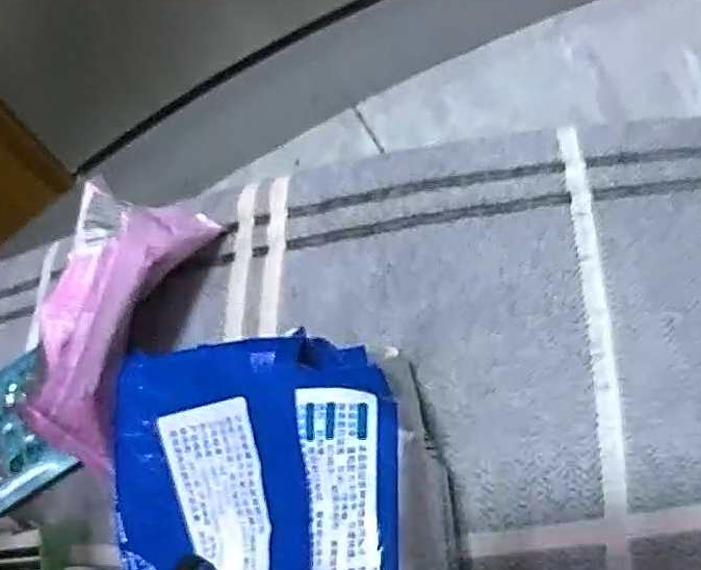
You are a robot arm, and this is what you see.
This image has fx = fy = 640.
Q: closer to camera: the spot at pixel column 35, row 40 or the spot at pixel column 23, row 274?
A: The spot at pixel column 23, row 274
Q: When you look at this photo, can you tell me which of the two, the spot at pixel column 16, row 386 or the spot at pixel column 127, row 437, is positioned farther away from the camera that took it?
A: The spot at pixel column 16, row 386
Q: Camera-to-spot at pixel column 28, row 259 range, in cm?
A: 30.9 cm
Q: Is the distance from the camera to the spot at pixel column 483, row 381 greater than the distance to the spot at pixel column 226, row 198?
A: No
